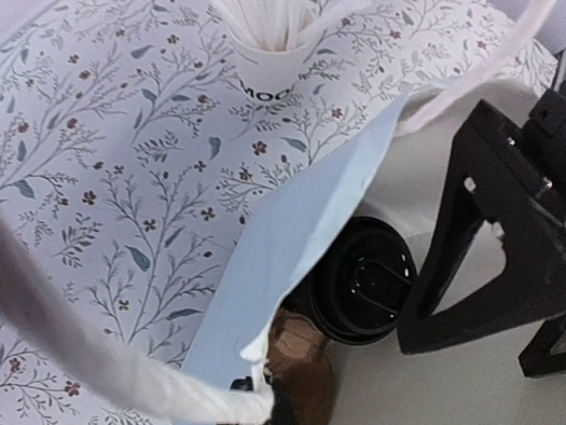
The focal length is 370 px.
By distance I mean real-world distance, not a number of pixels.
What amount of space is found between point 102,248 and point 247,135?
0.201 meters

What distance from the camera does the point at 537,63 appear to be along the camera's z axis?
51.1 centimetres

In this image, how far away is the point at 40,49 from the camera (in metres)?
0.415

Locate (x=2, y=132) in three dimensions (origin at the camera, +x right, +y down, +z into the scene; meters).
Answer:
(-0.364, -0.105, 0.374)

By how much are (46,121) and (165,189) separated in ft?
0.630

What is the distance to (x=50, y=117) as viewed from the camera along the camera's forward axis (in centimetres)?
38.7

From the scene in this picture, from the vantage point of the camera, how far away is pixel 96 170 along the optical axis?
374 millimetres

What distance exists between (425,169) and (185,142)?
0.274 metres

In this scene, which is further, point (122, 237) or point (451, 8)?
point (451, 8)

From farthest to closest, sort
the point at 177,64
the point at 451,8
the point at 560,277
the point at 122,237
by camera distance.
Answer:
the point at 451,8 → the point at 177,64 → the point at 122,237 → the point at 560,277

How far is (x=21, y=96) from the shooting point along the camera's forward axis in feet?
1.282

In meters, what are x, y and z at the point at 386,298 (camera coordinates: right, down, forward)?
(0.068, 0.056, 0.230)

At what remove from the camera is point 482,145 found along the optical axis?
100mm

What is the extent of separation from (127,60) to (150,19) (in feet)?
0.257

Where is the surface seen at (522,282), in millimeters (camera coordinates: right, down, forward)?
(58, 17, 75)

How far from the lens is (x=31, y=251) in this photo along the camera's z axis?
339mm

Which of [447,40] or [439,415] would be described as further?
[447,40]

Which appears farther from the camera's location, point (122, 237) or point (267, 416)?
point (122, 237)

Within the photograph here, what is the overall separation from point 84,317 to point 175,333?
9.8cm

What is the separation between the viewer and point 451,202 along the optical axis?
0.383ft

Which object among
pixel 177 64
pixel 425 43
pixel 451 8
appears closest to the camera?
pixel 177 64

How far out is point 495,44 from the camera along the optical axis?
506 millimetres

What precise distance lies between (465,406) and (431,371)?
0.036 metres
